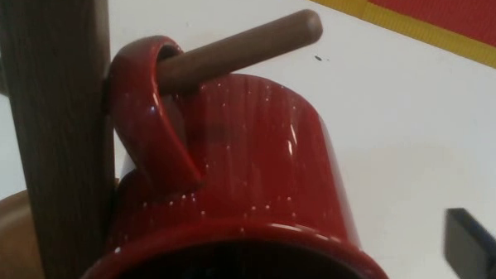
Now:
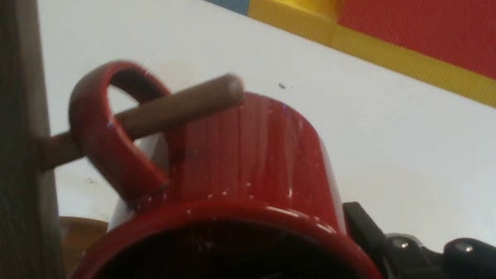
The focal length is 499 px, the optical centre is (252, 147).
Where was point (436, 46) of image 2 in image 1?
[469, 25]
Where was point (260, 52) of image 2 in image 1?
hidden
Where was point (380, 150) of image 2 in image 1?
[418, 123]
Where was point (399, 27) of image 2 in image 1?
[431, 5]
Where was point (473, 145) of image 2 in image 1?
out of view
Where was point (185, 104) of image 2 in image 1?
[254, 42]
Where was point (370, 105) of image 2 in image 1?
[406, 79]
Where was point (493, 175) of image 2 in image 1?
out of view
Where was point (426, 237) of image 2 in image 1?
hidden
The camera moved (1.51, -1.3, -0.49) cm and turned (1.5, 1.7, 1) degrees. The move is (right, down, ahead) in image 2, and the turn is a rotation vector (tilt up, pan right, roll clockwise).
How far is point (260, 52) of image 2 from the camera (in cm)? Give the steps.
Match in image 1: hidden, so can't triangulate
Estimated depth: about 48.7 cm
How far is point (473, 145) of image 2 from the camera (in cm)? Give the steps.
Match in image 1: out of view, so can't triangulate
Estimated depth: about 43.9 cm
